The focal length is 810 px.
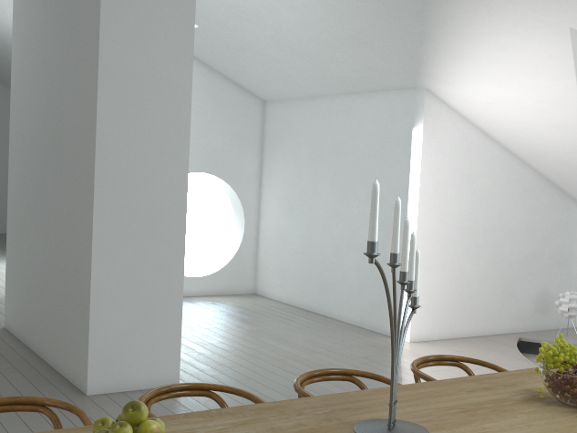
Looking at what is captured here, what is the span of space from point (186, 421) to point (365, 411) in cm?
67

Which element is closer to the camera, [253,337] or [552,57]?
[552,57]

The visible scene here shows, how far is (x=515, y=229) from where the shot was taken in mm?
8930

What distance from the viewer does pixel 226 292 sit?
35.8 ft

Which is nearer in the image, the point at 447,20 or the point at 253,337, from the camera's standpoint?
the point at 447,20

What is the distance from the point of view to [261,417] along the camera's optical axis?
9.46 ft

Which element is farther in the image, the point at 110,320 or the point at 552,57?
the point at 552,57

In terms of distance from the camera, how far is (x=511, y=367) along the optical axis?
23.9ft

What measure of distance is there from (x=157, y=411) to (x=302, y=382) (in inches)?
82.4

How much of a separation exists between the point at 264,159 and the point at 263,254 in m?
1.29

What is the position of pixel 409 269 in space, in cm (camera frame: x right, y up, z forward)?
(44, -19, 291)

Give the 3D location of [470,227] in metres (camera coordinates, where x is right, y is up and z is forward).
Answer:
(1.96, -0.12, 8.57)

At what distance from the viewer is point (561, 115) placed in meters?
7.34

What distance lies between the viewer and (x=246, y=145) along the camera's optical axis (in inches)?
429

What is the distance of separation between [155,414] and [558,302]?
5.18 metres

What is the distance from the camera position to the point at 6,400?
325 cm

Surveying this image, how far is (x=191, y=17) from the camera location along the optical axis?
610 centimetres

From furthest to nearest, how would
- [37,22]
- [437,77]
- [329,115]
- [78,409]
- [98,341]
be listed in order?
1. [329,115]
2. [437,77]
3. [37,22]
4. [98,341]
5. [78,409]

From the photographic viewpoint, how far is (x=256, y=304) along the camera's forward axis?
10198 millimetres

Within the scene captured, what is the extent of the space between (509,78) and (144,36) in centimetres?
321

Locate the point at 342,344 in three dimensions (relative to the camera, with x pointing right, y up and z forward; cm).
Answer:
(54, -128, 804)

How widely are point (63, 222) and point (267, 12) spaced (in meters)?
3.01

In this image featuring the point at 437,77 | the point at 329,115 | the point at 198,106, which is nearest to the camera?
the point at 437,77
